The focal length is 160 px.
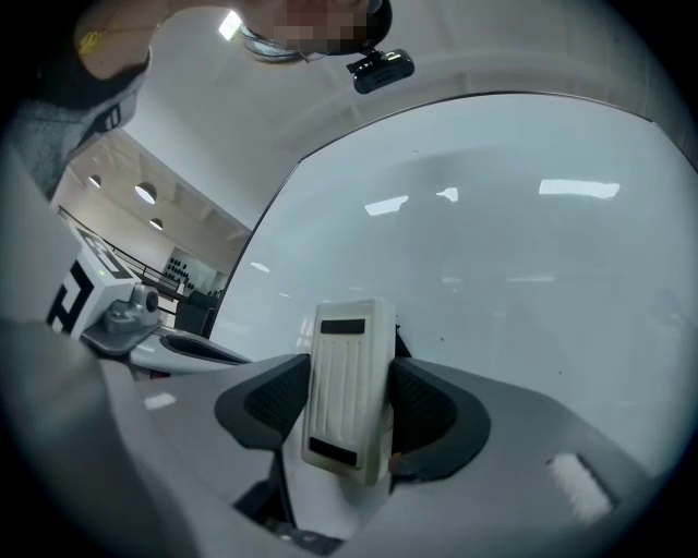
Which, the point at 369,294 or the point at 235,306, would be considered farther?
the point at 235,306

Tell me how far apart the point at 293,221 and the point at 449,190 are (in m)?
0.27

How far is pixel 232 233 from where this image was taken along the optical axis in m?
5.24

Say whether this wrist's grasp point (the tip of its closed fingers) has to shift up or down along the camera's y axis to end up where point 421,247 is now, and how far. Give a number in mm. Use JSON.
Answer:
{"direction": "up", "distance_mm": 82}

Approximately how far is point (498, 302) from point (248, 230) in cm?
270.2

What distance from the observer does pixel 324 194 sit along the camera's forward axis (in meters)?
0.29

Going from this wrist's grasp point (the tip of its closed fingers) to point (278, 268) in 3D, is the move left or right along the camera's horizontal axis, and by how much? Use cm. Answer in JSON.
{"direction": "left", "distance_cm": 11.6}

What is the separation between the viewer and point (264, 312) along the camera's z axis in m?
0.24

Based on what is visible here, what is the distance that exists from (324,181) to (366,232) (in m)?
0.21

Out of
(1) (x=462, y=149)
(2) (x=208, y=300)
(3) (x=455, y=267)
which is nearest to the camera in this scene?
(3) (x=455, y=267)

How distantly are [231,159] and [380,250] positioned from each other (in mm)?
2706

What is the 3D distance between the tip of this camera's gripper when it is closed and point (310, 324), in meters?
0.09

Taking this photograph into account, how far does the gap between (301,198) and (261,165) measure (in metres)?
2.59

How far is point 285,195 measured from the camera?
0.41 m

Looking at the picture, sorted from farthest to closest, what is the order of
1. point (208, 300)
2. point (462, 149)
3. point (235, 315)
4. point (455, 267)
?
point (208, 300) > point (235, 315) > point (462, 149) > point (455, 267)

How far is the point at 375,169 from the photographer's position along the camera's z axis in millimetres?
241

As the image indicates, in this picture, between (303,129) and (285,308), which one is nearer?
(285,308)

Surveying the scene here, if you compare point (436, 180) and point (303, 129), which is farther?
point (303, 129)

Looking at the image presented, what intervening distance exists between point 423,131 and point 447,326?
0.32 meters

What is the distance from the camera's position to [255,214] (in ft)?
6.99

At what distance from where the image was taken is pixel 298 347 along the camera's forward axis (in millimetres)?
180

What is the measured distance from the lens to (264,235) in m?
0.36

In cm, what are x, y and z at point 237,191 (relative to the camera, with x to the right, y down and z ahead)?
(-153.8, -117.4, 183.1)

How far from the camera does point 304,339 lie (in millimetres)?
180

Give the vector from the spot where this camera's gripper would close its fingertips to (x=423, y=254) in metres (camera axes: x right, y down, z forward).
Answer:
(0.076, -0.075, 0.040)

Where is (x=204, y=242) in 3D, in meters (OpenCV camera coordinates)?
(-5.158, -1.242, 4.642)

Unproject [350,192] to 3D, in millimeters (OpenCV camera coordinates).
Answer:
(0, -138, 249)
